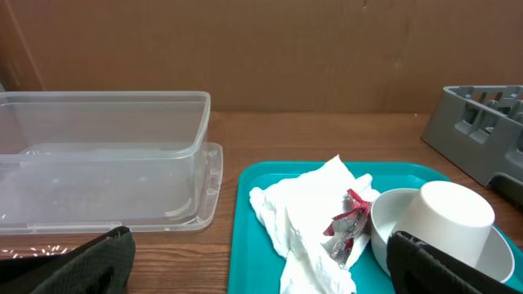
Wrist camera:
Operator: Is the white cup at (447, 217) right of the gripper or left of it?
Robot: Going by the photo, right.
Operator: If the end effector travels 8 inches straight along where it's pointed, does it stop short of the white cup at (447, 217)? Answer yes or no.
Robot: No.
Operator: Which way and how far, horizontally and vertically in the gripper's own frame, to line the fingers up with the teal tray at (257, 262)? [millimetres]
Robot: Go 6 millimetres to the left and 151 millimetres down.
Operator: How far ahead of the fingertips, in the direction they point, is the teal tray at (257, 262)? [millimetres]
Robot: Roughly 120 millimetres ahead of the tips.
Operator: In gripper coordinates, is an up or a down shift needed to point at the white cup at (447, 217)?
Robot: To aim directly at the white cup at (447, 217), the end effector must shift, in its own frame, down.
